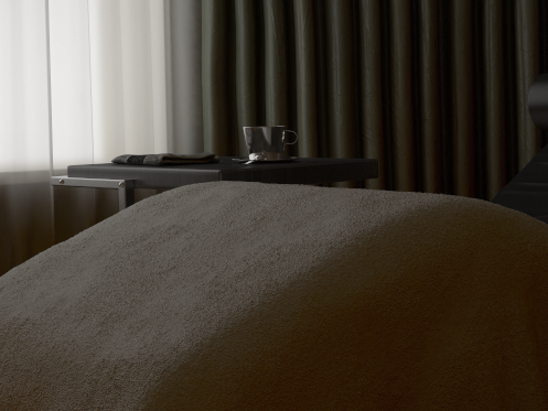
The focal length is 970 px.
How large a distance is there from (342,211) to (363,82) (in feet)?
5.97

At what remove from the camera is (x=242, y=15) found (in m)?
3.03

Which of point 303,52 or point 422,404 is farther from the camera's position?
point 303,52

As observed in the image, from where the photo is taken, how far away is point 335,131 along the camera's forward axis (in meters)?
3.02

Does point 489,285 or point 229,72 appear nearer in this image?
point 489,285

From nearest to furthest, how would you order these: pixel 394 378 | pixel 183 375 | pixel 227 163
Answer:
pixel 183 375 → pixel 394 378 → pixel 227 163

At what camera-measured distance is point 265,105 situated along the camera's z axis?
123 inches

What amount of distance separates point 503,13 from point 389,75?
390 mm

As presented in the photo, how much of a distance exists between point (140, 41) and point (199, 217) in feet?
5.68

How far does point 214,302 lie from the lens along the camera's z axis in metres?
1.10

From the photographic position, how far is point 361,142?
308cm

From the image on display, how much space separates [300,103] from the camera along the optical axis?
302 cm

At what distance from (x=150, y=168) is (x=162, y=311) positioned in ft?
3.10

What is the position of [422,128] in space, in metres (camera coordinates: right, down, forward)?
(0.46, -0.24, 3.05)

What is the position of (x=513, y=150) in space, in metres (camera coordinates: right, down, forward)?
(0.74, -0.18, 3.12)

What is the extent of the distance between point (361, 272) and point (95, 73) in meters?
2.00

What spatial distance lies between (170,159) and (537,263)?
1.02 m

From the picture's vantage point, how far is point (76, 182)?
2.17 m

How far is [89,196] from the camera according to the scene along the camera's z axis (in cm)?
291

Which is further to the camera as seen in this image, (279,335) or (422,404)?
(422,404)

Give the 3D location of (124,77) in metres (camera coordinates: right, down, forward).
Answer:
(-0.47, -0.40, 3.00)

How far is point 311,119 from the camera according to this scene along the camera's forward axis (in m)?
3.01

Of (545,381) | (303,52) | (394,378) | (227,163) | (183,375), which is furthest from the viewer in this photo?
(303,52)
